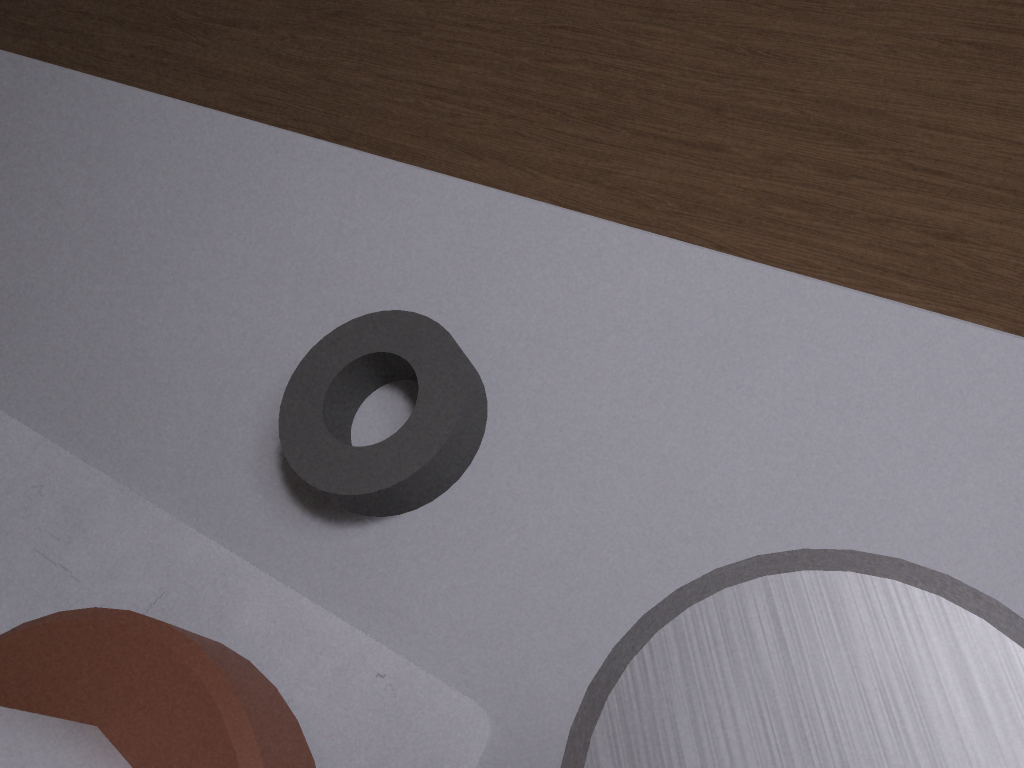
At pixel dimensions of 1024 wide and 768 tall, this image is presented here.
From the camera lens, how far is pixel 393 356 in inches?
11.11

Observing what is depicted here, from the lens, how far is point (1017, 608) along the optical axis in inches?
8.32

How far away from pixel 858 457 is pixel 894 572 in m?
0.137

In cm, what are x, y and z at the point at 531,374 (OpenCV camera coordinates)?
(0.6, -0.3, 28.3)

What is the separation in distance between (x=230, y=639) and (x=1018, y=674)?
226 millimetres

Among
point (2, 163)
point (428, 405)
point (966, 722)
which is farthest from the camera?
point (2, 163)

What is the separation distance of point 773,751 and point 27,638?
223 millimetres

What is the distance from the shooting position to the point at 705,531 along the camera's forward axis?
243 millimetres

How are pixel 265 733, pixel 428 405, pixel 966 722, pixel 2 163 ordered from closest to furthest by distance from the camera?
1. pixel 966 722
2. pixel 265 733
3. pixel 428 405
4. pixel 2 163

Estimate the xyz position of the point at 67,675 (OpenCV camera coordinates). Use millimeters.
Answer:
(-119, 78, 242)

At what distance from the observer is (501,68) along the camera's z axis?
128.1 cm

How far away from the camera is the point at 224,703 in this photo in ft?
0.738

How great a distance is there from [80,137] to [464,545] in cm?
29.3

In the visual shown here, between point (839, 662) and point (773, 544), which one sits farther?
point (773, 544)

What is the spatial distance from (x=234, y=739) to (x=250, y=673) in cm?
3.1

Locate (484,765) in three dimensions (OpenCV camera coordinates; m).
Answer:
(-0.007, 0.098, 0.233)

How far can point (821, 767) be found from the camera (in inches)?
3.99

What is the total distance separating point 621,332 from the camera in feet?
0.918

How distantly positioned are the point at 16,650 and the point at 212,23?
1534 mm

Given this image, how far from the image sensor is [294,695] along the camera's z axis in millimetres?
257

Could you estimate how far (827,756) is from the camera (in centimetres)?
10.2

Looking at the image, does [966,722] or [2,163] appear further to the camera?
[2,163]
